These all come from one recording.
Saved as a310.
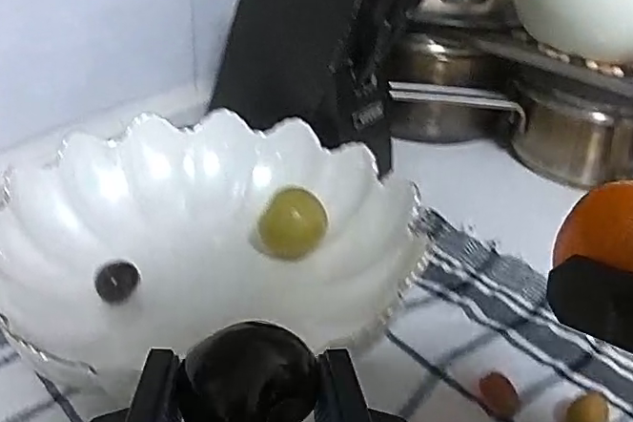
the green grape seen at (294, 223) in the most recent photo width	1.7 inches.
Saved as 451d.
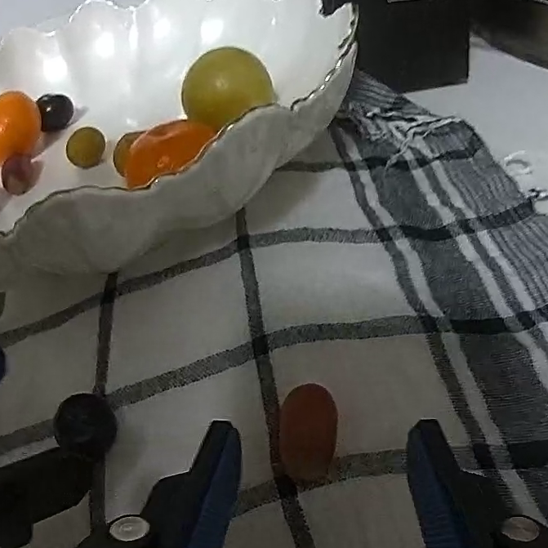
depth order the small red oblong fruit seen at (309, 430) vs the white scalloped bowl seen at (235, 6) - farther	The white scalloped bowl.
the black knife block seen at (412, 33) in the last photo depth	10.9 inches.
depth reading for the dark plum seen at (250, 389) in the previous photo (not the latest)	4.2 inches.
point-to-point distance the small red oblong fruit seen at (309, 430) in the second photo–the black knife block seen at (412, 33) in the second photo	9.8 inches.
